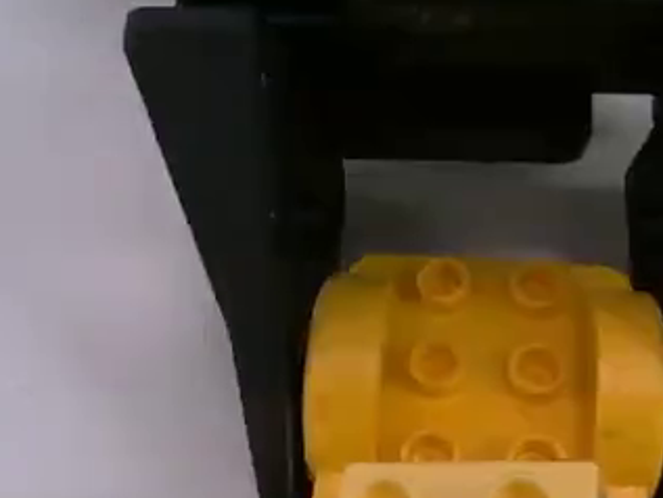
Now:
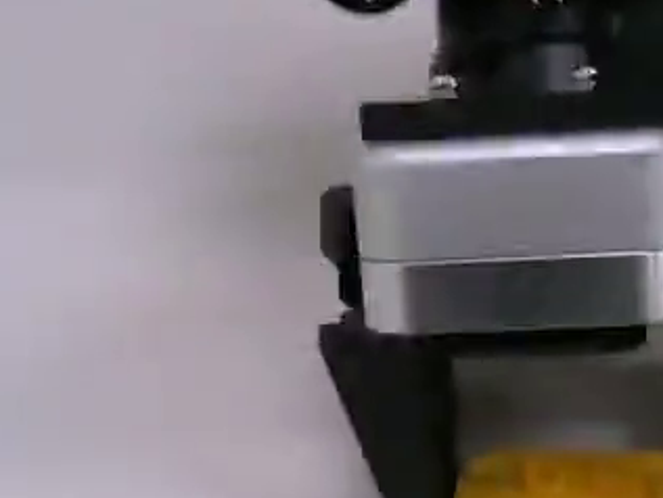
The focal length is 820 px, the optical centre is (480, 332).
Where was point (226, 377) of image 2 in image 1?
[66, 177]
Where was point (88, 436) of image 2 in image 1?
out of view
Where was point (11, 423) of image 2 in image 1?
out of view
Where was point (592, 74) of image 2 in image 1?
moved
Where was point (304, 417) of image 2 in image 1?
[161, 228]
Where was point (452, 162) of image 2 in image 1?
moved
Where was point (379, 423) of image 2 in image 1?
[221, 168]
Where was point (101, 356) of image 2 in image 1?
out of view
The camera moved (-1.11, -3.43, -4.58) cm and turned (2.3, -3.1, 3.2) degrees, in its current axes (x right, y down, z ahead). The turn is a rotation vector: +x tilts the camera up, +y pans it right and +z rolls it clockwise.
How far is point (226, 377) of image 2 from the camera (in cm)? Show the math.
In image 1: (66, 177)
Lens distortion: small
With the camera's turn undone = (66, 177) rotated by (-2.3, 3.1, -3.2) degrees = (116, 236)
Shift in y = 236 - 377 = -141 px
Pixels from centre = 236 - 332 = -96 px
Depth = (focal length * move down - pixels from centre * move ahead) / shift = (820 * (-3.43) - (-96) * (-4.58)) / (-141) = (-2812.6 - 439.68) / (-141) = -3252.28 / (-141) = 23.1 cm
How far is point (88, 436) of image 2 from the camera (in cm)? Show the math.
In image 1: out of view, so can't triangulate
Estimated depth ≈ 21.8 cm
